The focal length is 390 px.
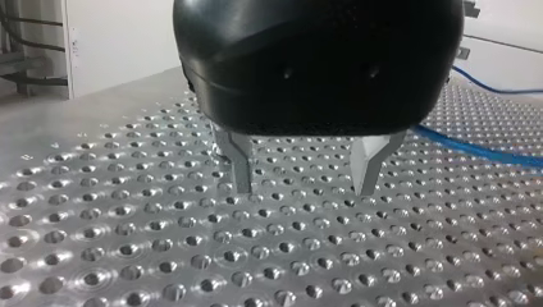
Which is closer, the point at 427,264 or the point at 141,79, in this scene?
the point at 427,264

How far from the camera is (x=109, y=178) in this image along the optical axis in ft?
0.704

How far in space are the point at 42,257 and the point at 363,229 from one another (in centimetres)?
15.3

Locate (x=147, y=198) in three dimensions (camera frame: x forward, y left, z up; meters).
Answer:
(0.205, 0.067, -0.018)

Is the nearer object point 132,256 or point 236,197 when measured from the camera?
point 132,256

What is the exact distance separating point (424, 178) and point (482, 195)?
0.041m

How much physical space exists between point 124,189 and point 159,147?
0.054 meters

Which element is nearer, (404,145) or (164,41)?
(404,145)

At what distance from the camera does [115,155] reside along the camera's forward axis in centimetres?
23.8

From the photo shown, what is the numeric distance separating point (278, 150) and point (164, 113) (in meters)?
0.096

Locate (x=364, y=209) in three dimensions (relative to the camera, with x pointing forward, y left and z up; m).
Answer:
(0.233, -0.053, -0.026)

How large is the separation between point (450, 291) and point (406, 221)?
0.173 feet

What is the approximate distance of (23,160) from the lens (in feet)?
0.707

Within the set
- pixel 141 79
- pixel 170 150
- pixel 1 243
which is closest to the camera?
pixel 1 243

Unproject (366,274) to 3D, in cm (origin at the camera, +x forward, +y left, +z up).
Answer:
(18.4, -4.3, -5.1)

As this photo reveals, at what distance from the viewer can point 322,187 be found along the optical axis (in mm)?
247

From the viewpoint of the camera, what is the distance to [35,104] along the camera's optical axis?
1.775 metres

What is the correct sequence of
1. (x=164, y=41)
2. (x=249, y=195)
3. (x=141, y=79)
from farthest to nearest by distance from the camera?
(x=164, y=41)
(x=141, y=79)
(x=249, y=195)

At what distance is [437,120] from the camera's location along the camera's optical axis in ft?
1.357

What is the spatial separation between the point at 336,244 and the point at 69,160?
0.515ft

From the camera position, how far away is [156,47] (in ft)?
4.412

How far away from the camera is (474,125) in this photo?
422 mm

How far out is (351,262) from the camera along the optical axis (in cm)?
19.1
